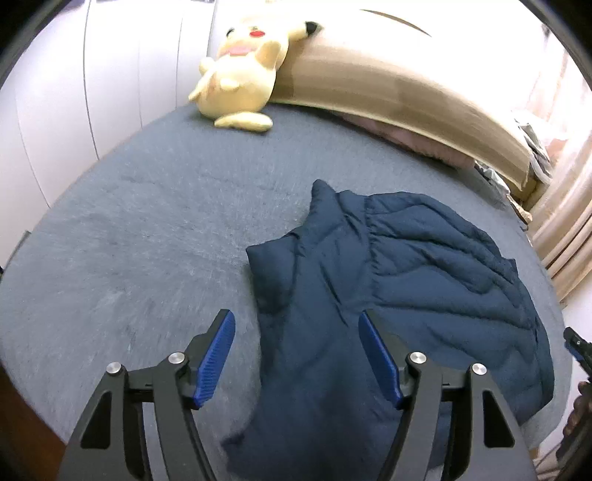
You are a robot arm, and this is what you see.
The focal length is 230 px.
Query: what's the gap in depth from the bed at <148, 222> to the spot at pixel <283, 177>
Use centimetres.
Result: 10.8 centimetres
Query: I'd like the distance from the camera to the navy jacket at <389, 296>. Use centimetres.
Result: 19.5 centimetres
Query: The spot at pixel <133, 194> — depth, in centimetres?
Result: 27.7 centimetres
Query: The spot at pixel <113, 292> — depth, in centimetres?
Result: 19.0 centimetres
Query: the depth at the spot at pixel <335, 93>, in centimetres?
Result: 46.7 centimetres
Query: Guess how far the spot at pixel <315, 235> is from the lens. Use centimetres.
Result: 22.2 centimetres
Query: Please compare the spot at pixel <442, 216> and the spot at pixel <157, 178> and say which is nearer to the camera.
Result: the spot at pixel <442, 216>
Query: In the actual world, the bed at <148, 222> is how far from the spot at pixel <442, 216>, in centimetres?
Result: 39.0 centimetres
